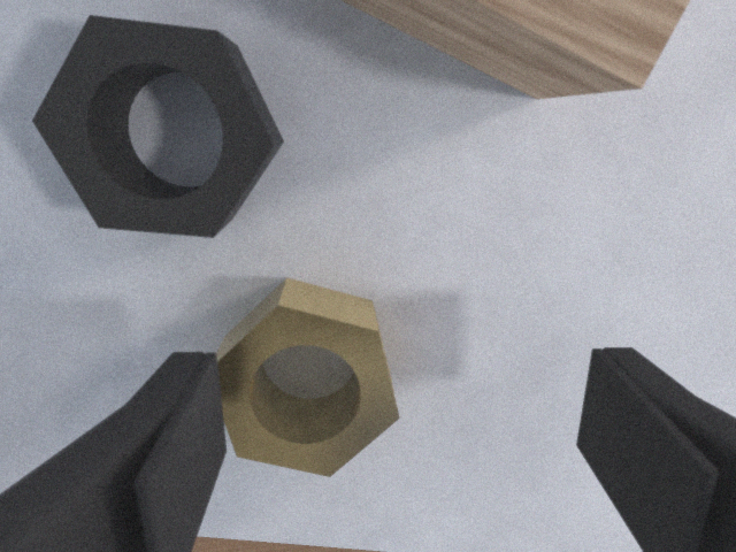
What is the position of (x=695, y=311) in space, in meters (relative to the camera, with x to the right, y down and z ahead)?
(0.087, 0.009, 0.139)

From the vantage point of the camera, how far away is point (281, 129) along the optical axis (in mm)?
120

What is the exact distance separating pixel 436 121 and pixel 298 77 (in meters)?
0.033

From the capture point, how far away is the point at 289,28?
4.48 inches

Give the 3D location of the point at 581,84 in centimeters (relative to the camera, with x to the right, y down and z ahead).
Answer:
(3.8, -3.4, 9.2)

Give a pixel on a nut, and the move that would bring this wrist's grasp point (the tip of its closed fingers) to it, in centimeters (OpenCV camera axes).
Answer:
(293, 419), offset (-2.6, 1.0, 2.4)

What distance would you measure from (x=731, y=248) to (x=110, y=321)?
0.159 m

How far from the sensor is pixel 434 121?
12.1 centimetres

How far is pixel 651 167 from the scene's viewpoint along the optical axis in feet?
0.417

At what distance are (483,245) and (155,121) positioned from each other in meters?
0.082

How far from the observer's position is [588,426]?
0.104m

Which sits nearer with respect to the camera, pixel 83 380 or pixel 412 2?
pixel 412 2

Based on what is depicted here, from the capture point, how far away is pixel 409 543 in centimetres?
15.5

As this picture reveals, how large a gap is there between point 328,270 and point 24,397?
0.085m

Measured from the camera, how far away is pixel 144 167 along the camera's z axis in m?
0.119

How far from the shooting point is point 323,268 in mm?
130
